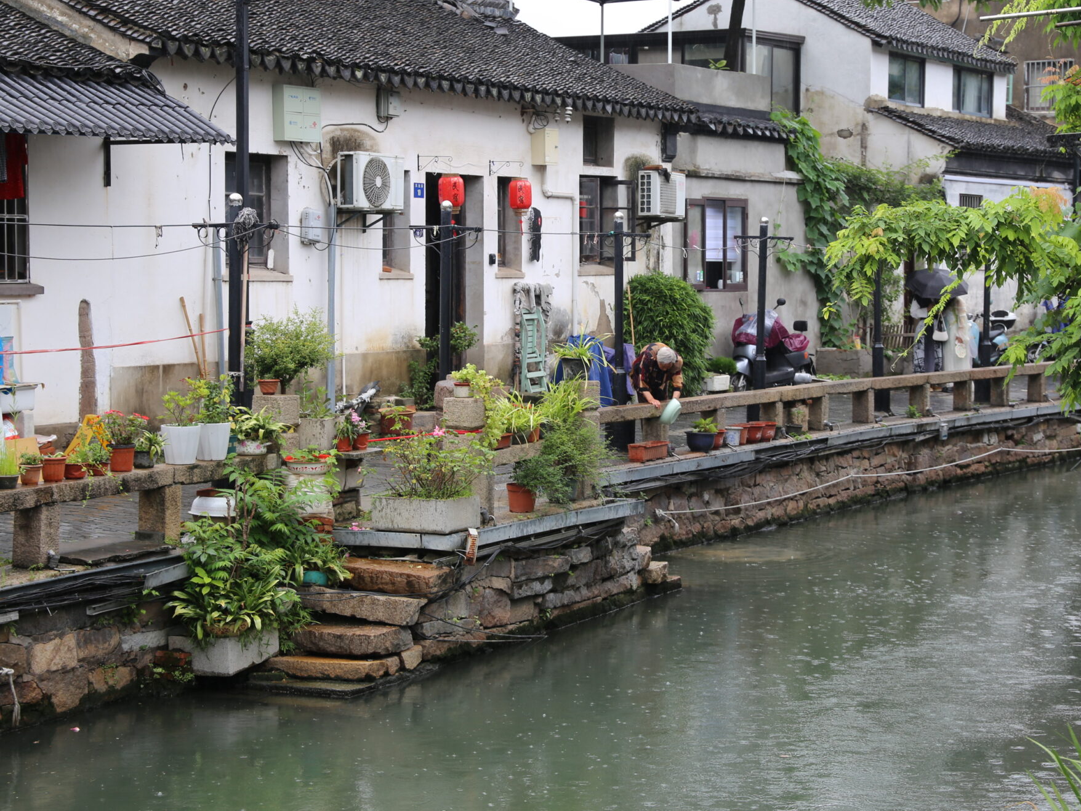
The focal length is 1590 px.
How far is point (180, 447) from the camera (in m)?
11.38
